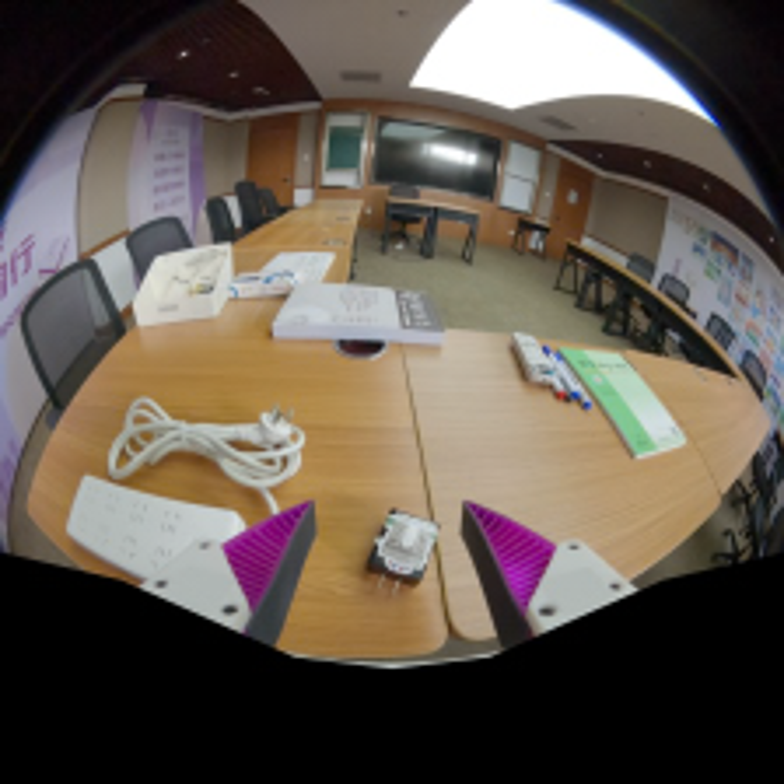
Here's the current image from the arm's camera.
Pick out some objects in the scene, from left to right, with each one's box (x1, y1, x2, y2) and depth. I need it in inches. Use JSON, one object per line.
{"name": "white box", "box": [133, 242, 234, 326], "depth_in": 18.9}
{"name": "black mesh chair", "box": [206, 196, 242, 245], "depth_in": 57.9}
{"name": "black mesh chair", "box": [234, 178, 273, 234], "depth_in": 76.0}
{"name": "black mesh chair", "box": [259, 189, 294, 217], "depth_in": 90.9}
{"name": "thick white book", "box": [273, 284, 444, 346], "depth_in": 20.1}
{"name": "large black screen", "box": [374, 119, 500, 200], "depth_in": 156.1}
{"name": "black mesh chair", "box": [388, 186, 424, 245], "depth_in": 145.9}
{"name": "white power strip", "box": [525, 539, 637, 634], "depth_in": 2.7}
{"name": "green book", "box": [560, 350, 686, 458], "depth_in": 15.4}
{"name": "black mesh chair", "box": [602, 252, 654, 336], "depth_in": 101.2}

